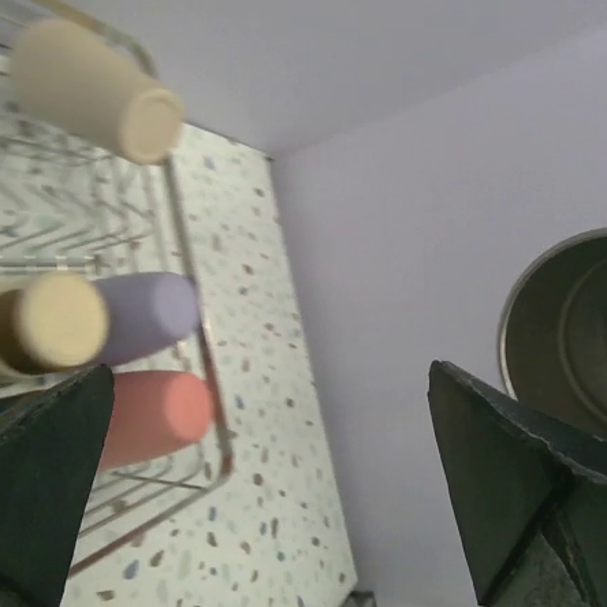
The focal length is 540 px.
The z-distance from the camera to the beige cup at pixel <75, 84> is 39.5 cm.
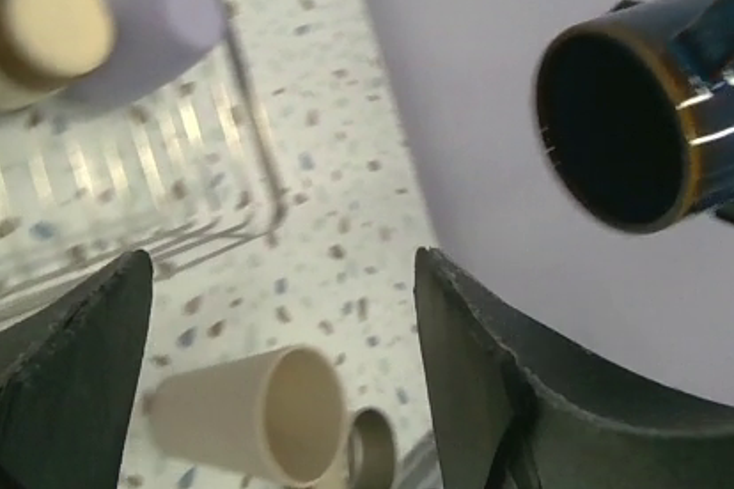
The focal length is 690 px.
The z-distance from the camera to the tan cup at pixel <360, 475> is 59.0 cm.
